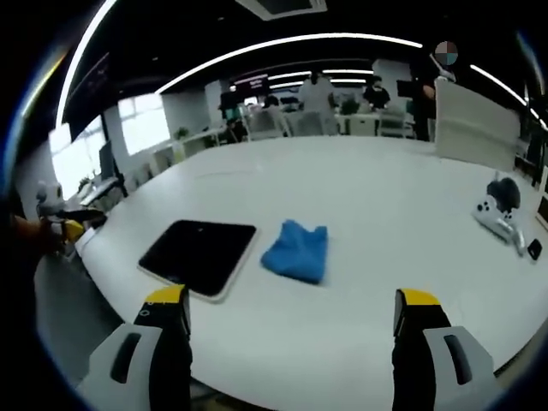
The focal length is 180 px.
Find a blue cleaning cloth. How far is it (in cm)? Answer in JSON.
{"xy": [295, 256], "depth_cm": 24.1}
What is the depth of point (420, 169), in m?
0.49
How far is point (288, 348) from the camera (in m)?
0.15
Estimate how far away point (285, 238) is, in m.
0.27
